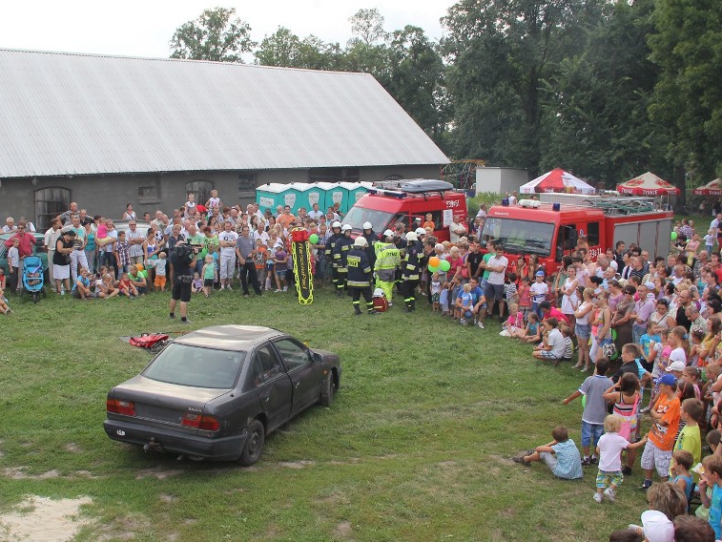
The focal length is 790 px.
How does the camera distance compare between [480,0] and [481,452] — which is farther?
[480,0]

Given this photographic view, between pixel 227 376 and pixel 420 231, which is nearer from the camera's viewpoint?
pixel 227 376

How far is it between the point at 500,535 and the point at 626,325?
6.33 metres

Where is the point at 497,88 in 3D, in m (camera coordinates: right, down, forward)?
(8.37, -11.21, 48.64)

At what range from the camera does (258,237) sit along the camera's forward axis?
63.0 ft

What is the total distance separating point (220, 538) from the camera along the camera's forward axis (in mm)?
7386

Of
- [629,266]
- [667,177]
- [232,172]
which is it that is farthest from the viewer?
[667,177]

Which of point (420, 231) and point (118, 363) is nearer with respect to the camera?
point (118, 363)

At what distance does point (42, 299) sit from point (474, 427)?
11.1 metres

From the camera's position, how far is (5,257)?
713 inches

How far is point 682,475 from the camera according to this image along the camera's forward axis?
7.65 m

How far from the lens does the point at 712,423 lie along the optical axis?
9.29m

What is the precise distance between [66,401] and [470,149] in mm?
45796

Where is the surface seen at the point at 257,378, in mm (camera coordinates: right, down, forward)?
(-1209, 1248, 9260)

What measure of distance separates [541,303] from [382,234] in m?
5.38

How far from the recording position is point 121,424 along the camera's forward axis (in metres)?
8.69

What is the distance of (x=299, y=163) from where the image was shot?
30473mm

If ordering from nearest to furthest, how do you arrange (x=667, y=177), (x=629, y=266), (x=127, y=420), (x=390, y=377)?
(x=127, y=420) < (x=390, y=377) < (x=629, y=266) < (x=667, y=177)

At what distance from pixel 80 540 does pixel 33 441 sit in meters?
2.72

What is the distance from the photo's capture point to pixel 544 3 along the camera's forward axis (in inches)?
1797

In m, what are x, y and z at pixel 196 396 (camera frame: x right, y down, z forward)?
(-1.77, 1.35, 8.60)

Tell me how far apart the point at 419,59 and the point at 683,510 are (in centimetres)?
5189

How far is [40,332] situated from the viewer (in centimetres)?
1474
